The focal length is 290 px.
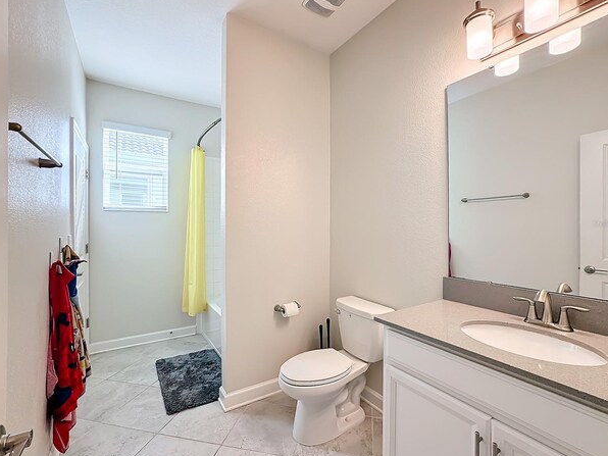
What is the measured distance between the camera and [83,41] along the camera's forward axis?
2.15m

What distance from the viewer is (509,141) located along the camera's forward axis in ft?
4.21

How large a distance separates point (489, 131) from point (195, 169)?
2.58 meters

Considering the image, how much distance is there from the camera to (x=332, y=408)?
169 cm

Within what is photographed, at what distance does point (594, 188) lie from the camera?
1055 mm

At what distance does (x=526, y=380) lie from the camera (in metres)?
0.80

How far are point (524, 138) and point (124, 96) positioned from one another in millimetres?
3336

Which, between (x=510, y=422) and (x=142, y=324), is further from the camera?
(x=142, y=324)

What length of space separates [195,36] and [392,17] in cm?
139

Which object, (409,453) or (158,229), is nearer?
(409,453)

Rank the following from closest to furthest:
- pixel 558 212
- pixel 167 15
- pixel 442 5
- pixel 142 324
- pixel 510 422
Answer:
pixel 510 422 < pixel 558 212 < pixel 442 5 < pixel 167 15 < pixel 142 324

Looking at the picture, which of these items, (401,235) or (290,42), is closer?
(401,235)

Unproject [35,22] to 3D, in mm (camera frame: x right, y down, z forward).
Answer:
(-1130, -864, 1199)

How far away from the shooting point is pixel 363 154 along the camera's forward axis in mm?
2011

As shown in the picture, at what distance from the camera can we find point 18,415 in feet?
3.25

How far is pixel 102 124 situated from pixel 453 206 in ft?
10.3

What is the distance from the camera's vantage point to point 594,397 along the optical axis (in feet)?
2.19

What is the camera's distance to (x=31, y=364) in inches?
44.1

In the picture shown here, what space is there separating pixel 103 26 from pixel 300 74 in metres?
1.40

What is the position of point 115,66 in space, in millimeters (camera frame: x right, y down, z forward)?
(-1644, -1411, 2495)

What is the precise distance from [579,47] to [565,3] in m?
0.18

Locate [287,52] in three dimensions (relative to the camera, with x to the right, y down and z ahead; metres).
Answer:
(-0.13, -1.33, 2.15)

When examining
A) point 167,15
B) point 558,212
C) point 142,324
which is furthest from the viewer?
point 142,324
